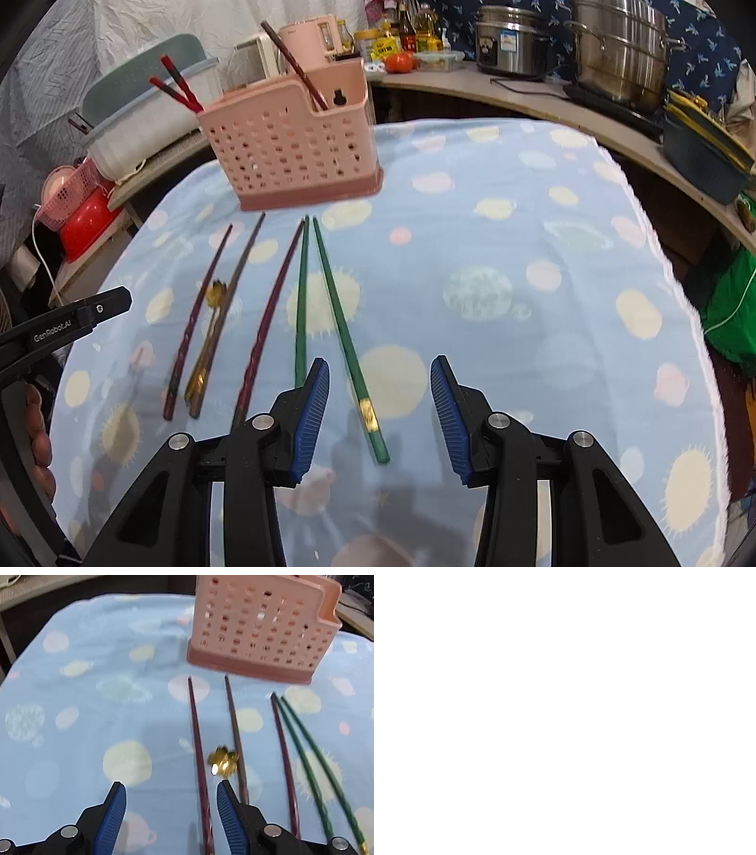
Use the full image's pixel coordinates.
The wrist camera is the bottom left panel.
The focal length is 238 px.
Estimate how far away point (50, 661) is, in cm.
29.8
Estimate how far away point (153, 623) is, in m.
0.340
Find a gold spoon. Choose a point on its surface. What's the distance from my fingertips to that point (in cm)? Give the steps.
Where the fingertips would meet: at (169, 786), depth ≈ 13.1 cm
Gold spoon: at (223, 761), depth ≈ 21.2 cm
Forward = object depth - fingertip depth = 21.2 - 13.1 = 8.1 cm
Right of the fingertips ≈ 4.9 cm
Down from the fingertips ≈ -0.1 cm
Total distance = sqrt(forward^2 + right^2 + down^2) = sqrt(8.1^2 + 4.9^2 + (-0.1)^2) = 9.5 cm
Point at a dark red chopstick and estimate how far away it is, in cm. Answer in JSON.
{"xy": [203, 794], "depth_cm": 19.9}
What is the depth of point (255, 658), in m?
0.277
